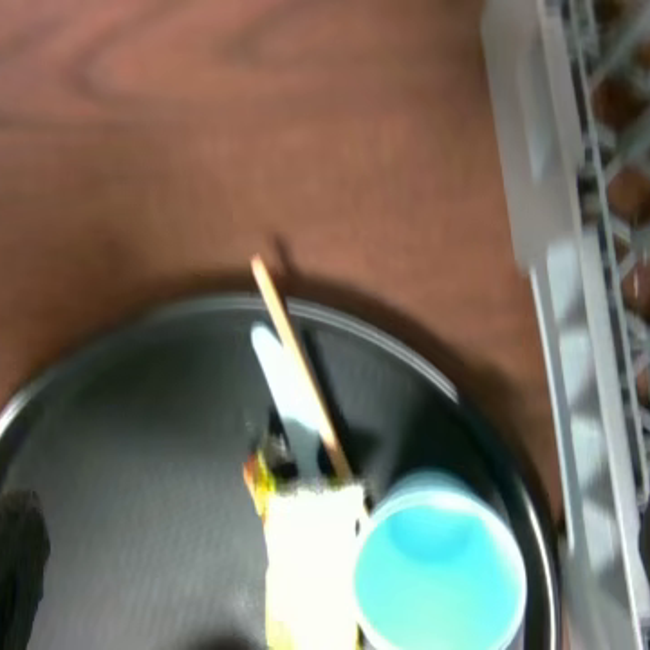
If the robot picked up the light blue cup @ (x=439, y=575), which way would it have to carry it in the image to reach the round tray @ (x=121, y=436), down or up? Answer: up
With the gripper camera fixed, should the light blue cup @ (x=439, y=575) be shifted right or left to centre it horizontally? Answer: left
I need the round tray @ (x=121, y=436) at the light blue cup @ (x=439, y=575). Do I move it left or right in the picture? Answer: right
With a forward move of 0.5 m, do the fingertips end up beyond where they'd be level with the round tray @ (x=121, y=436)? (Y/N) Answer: Y
